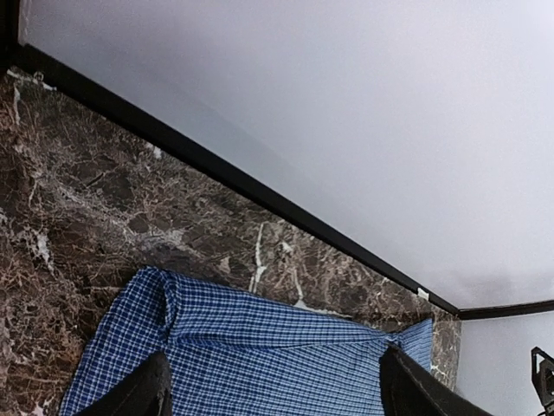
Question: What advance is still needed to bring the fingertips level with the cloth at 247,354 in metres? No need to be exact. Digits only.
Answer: 0.11

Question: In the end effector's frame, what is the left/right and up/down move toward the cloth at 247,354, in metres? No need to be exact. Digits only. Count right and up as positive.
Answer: (-0.02, -0.14)

